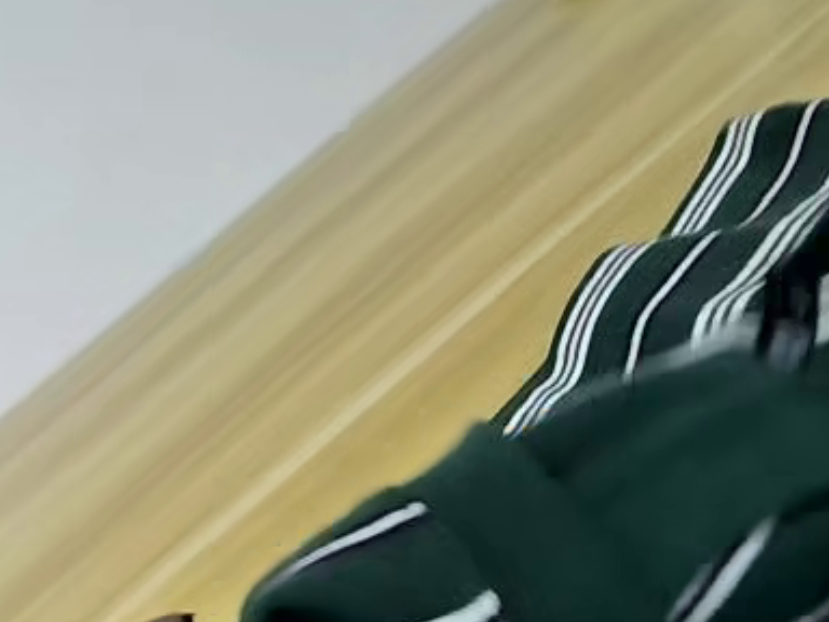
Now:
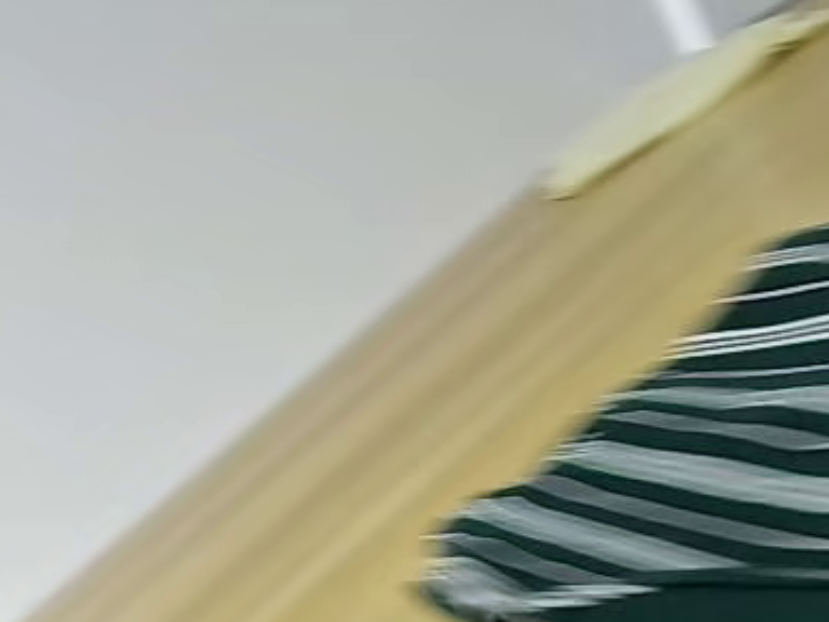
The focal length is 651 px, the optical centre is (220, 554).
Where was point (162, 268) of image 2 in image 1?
[54, 66]
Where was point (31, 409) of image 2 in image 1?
out of view
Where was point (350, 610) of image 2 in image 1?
hidden
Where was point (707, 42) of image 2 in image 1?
out of view
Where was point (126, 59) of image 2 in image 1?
out of view
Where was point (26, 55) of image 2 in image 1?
out of view
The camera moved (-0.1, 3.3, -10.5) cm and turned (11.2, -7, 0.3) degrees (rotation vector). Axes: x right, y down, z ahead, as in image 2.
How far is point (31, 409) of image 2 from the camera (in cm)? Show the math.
Same point in image 1: out of view, so can't triangulate
Estimated depth: about 59.3 cm
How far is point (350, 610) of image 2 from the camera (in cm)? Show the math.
Same point in image 1: hidden, so can't triangulate
Estimated depth: about 30.0 cm
